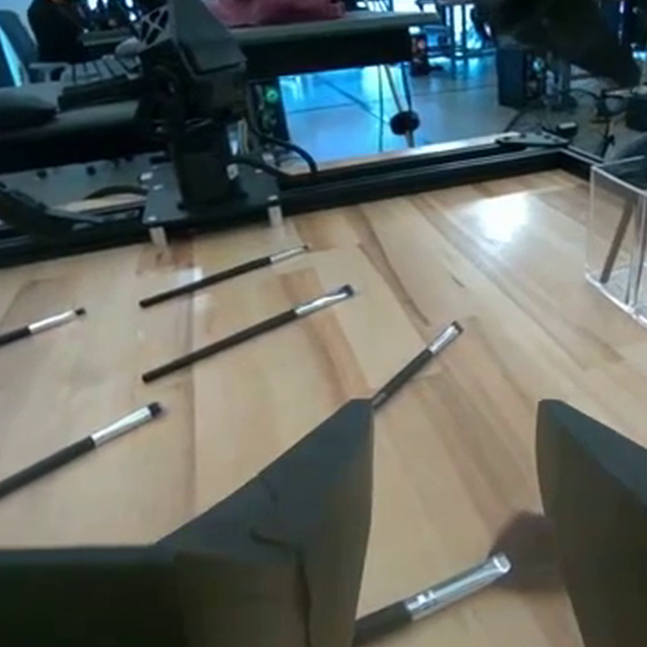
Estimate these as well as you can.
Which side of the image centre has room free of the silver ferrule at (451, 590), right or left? left
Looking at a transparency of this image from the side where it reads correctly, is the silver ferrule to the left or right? right
